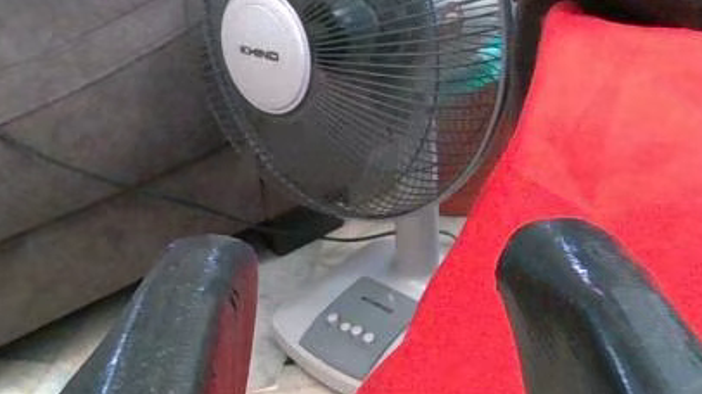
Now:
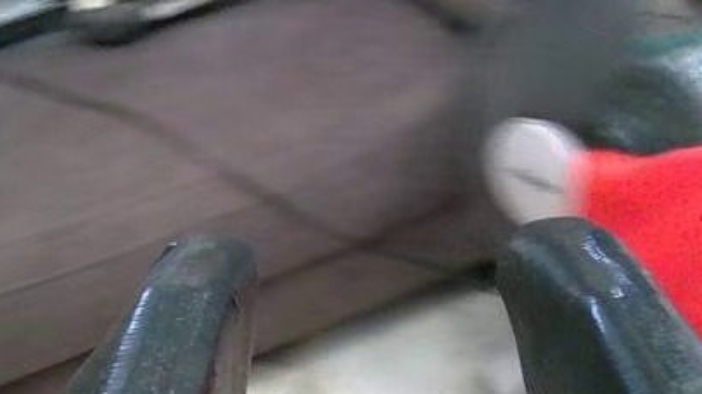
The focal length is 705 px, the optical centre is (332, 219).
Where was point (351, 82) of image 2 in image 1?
[80, 7]
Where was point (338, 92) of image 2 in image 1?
[65, 17]
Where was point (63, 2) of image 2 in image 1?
out of view
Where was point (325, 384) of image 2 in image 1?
hidden
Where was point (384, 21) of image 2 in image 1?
out of view
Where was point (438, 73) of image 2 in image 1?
out of view
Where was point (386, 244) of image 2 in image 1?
[146, 192]
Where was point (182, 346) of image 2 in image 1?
on the gripper
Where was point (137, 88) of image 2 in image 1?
out of view
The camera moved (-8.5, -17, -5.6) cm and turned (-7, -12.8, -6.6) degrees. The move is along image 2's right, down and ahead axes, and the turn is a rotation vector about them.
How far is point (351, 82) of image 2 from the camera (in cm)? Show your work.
Match in image 1: (80, 7)
Lens distortion: small
With the camera's turn undone = (80, 7) rotated by (7, 12.8, 6.6) degrees = (270, -97)
Disparity in y = -97 - 82 = -179 px
Pixels from centre = -97 - 219 = -316 px
Depth = (focal length * move down - pixels from centre * move ahead) / disparity = (705 * (-17) - (-316) * (-5.6)) / (-179) = (-11985 - 1769.6) / (-179) = -13754.6 / (-179) = 76.8 cm
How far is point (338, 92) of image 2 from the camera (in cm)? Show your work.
Match in image 1: (65, 17)
Lens distortion: small
With the camera's turn undone = (65, 17) rotated by (7, 12.8, 6.6) degrees = (255, -87)
Disparity in y = -87 - 92 = -179 px
Pixels from centre = -87 - 219 = -306 px
Depth = (focal length * move down - pixels from centre * move ahead) / disparity = (705 * (-17) - (-306) * (-5.6)) / (-179) = (-11985 - 1713.6) / (-179) = -13698.6 / (-179) = 76.5 cm
